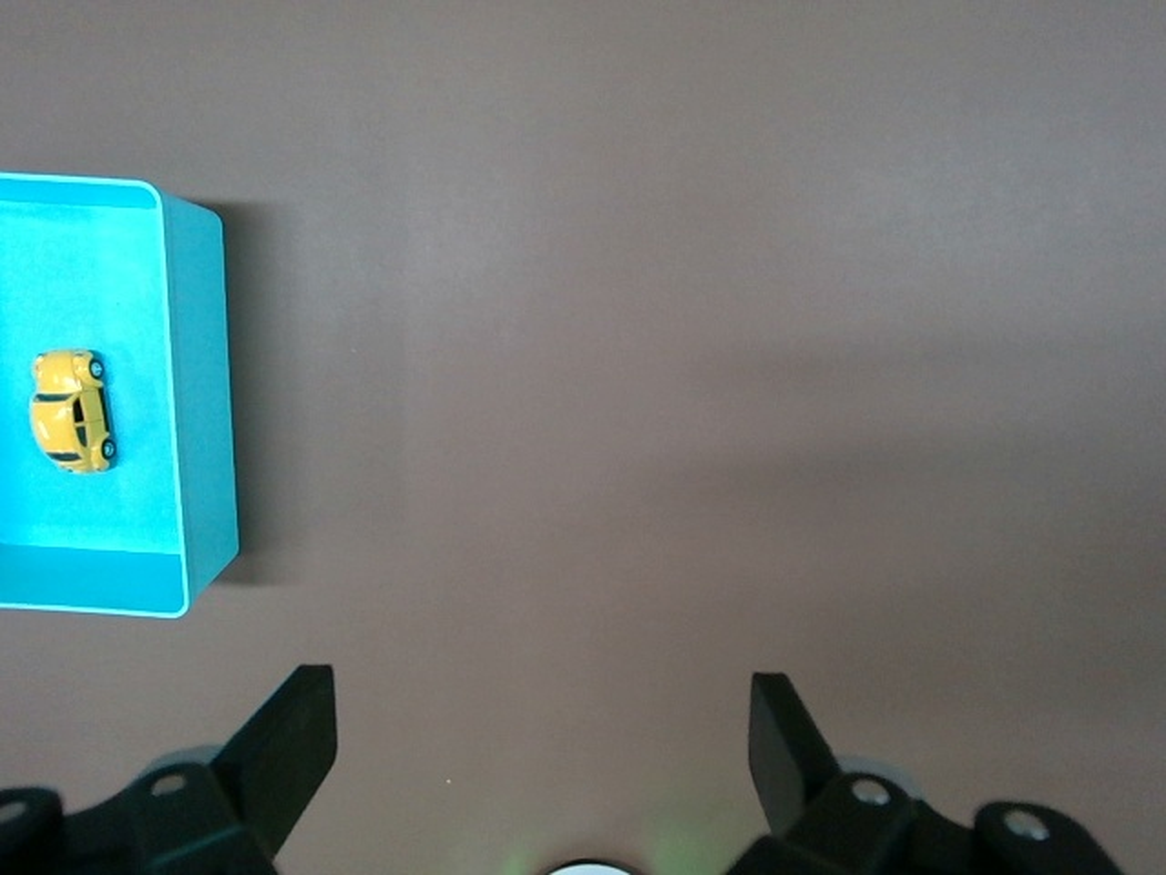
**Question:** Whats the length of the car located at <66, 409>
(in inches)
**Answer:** 4.0

